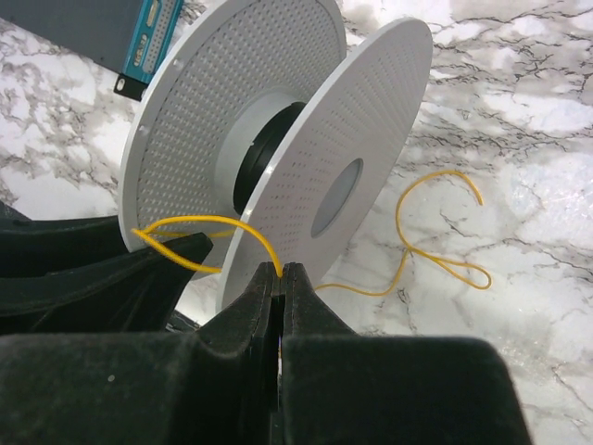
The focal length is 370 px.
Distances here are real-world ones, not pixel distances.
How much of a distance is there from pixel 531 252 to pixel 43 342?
304 mm

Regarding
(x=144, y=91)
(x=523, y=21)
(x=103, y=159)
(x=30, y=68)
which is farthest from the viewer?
(x=30, y=68)

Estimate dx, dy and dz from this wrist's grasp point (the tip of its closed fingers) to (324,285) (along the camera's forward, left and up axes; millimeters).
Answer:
(178, -29, -35)

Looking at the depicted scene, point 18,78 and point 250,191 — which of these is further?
point 18,78

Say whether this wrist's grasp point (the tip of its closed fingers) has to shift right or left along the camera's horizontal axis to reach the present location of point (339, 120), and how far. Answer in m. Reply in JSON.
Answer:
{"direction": "right", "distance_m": 0.023}

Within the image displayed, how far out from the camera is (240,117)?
0.189m

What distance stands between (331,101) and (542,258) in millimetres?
222

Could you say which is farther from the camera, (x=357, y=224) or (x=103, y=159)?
(x=103, y=159)

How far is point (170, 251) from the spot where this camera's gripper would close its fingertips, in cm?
6.7

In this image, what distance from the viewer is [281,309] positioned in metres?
0.096

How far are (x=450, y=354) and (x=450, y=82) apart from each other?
0.975ft

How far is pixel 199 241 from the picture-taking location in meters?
0.203

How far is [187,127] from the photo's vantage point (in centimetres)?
16.7

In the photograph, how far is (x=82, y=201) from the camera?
1.455 ft

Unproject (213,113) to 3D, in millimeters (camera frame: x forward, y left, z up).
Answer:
(174, 41, 53)

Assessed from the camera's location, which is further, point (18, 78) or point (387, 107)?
point (18, 78)

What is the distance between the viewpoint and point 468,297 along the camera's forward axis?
0.932 feet

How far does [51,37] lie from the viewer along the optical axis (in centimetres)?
39.2

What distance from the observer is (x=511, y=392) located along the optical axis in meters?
0.031

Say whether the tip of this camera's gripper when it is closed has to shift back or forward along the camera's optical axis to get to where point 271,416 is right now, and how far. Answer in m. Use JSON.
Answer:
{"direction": "back", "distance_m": 0.078}

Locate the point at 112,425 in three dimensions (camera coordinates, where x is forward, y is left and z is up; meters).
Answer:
(0.029, 0.015, -0.016)

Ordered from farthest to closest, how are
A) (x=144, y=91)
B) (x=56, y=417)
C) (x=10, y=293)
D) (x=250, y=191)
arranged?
(x=144, y=91) > (x=250, y=191) > (x=10, y=293) > (x=56, y=417)

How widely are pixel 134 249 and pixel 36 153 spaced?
1.328 feet

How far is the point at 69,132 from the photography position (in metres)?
0.448

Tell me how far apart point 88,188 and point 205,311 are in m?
0.215

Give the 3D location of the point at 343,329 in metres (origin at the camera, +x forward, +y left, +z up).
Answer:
(0.082, -0.010, -0.024)

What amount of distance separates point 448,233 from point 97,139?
0.400 meters
